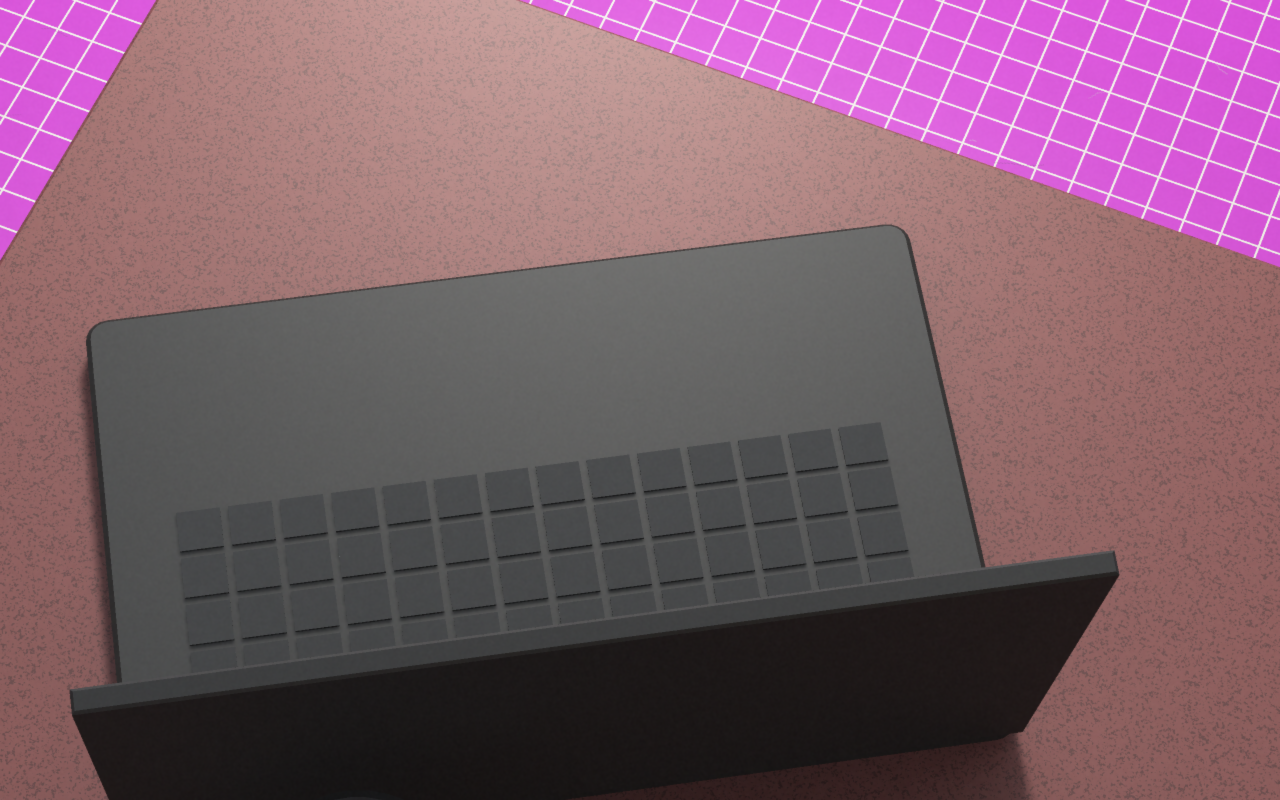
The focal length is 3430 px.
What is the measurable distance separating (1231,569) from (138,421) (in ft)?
1.342

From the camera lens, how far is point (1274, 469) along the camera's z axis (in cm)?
129.1

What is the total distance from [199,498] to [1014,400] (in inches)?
12.16

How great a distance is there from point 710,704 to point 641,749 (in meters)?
0.054

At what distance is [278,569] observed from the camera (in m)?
1.247

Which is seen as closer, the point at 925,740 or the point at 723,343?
the point at 925,740

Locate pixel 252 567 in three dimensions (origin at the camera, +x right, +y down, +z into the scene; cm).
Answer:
(-14.1, 6.1, 124.7)

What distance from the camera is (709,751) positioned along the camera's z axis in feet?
3.876

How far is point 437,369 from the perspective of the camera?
129.1 centimetres

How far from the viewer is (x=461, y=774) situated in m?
1.158

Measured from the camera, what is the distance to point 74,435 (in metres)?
1.287

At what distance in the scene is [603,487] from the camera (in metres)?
1.266

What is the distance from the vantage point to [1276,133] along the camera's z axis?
2175 millimetres

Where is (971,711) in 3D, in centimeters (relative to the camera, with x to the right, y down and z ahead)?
(11.4, 10.7, 118.4)

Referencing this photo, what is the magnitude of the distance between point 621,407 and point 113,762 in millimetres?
286

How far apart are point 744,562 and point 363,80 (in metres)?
0.265

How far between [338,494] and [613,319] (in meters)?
0.127

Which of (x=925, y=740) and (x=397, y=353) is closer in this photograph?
(x=925, y=740)

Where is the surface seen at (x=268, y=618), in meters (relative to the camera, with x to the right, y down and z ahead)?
(-0.134, 0.079, 1.237)

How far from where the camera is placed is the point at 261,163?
4.425ft
